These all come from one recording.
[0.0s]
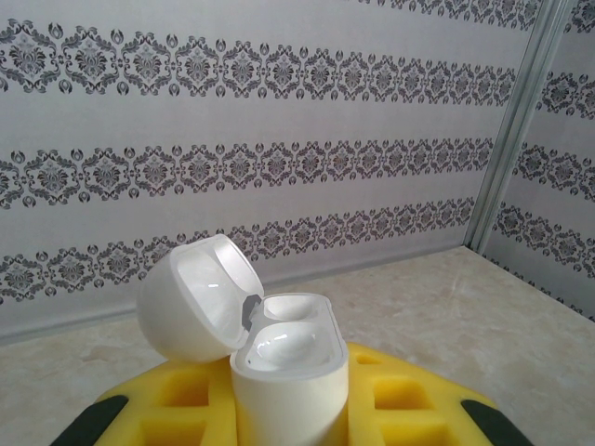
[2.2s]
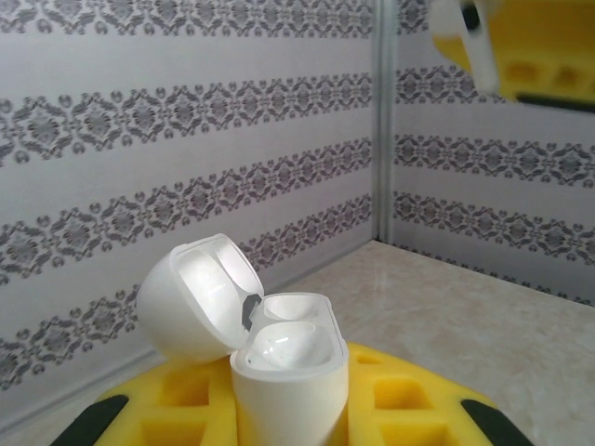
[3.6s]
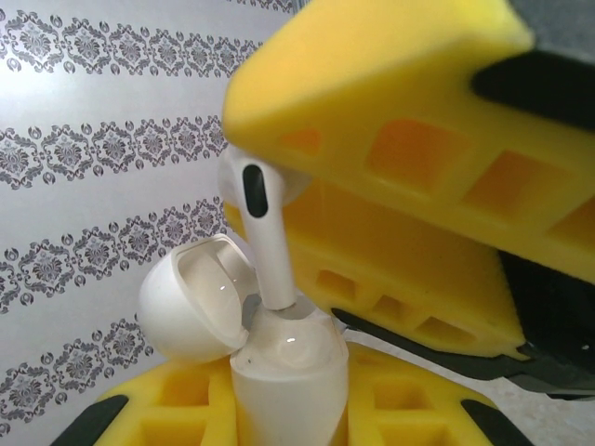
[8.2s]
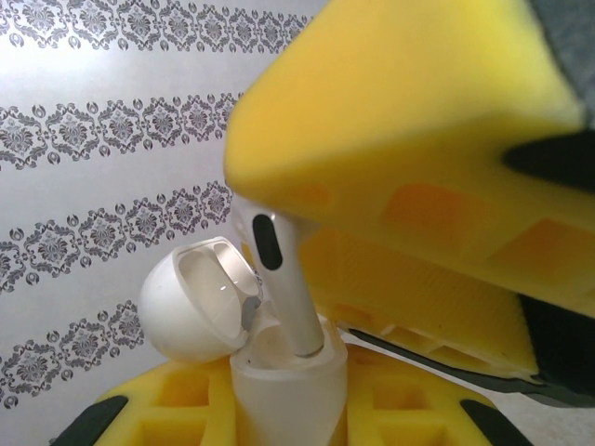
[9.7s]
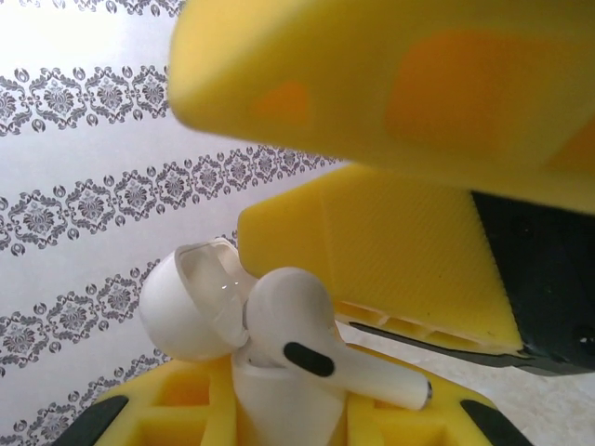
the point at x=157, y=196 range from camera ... 533mm
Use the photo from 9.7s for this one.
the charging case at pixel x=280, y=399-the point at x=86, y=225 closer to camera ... the charging case at pixel x=280, y=399
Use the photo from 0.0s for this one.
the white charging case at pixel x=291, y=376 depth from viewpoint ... 60mm
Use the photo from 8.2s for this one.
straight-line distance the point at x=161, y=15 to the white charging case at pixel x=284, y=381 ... 597mm
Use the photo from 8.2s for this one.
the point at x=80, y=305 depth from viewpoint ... 472mm
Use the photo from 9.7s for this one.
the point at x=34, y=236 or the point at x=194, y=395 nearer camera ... the point at x=194, y=395
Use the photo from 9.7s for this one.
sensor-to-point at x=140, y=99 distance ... 501mm
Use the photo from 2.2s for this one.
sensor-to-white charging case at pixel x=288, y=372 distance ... 59mm
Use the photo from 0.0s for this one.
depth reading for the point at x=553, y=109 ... 684mm
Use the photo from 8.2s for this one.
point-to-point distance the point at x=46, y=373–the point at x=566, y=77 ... 569mm
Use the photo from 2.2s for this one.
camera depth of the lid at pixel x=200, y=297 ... 66mm
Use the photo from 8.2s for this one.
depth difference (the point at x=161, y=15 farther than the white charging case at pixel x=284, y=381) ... 464mm
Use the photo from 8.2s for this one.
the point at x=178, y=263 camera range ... 64mm
